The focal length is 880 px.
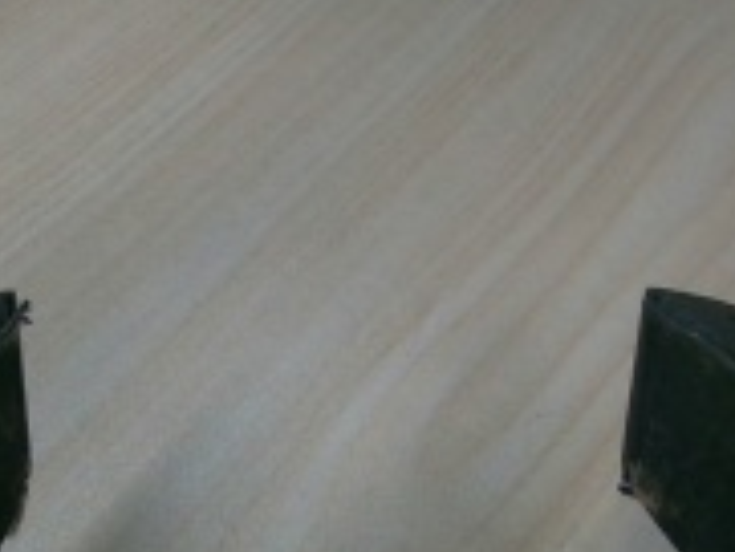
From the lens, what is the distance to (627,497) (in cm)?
12.9

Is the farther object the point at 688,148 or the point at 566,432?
the point at 688,148

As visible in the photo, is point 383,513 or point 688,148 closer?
point 383,513

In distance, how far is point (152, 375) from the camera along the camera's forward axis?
13.2cm

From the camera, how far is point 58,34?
6.66 inches

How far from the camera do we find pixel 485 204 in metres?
0.155

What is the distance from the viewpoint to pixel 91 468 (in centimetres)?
12.4

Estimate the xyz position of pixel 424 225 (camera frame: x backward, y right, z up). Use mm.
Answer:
(-151, 9, 9)

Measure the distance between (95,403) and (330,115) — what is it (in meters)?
0.068

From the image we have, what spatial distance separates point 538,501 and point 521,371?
0.066ft

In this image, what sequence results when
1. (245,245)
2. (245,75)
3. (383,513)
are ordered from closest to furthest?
(383,513)
(245,245)
(245,75)

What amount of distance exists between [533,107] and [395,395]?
65mm

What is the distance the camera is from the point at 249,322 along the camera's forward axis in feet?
0.455

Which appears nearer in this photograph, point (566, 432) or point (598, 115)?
point (566, 432)

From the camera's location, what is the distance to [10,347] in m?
0.090

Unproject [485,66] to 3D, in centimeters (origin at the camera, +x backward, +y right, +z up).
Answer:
(-17.2, 2.2, 4.0)

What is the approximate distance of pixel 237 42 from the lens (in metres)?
0.171

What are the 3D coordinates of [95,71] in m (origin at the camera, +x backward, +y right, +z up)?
(-0.165, -0.052, 0.039)

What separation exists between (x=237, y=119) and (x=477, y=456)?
0.243 ft

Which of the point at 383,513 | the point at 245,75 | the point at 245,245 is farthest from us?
the point at 245,75

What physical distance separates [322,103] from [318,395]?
0.193 feet

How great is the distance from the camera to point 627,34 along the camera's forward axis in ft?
0.589

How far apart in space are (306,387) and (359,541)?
0.080 feet
